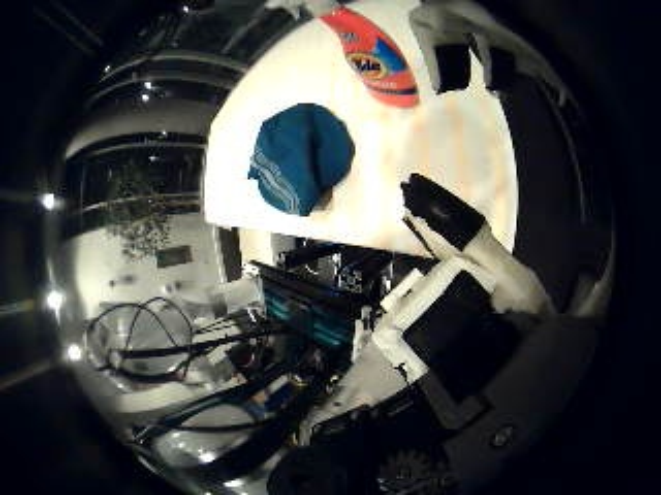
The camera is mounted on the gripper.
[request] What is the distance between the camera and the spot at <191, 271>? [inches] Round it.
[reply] Roughly 102 inches.
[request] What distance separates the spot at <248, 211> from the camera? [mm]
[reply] Close to 599 millimetres.
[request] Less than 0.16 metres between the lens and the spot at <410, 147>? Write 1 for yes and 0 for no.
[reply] 0
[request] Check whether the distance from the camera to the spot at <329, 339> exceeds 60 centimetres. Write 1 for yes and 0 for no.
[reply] 0
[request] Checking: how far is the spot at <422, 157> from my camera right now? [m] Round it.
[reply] Its depth is about 0.23 metres.
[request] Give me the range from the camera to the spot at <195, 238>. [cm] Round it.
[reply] Estimated at 266 centimetres.
